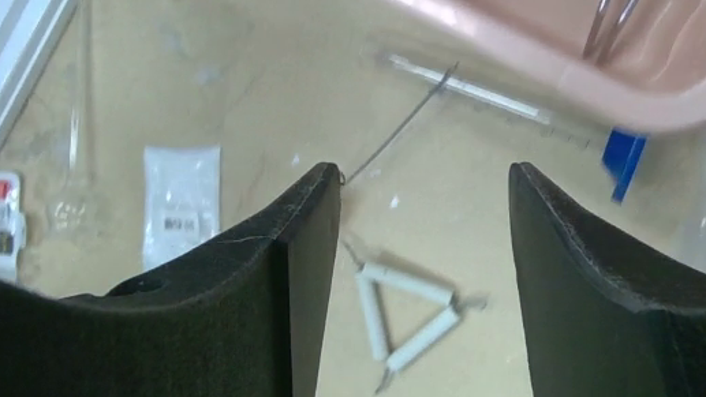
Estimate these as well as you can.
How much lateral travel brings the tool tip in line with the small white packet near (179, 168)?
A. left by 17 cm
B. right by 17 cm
A.
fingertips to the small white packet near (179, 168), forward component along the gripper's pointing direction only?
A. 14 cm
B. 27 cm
A.
